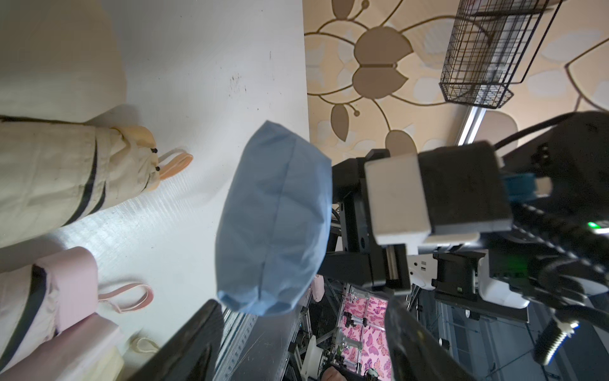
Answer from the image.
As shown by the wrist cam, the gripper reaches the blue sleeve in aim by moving up.
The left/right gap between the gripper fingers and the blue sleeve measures 1.1 centimetres left.
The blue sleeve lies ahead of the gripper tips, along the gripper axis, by 0.8 centimetres.
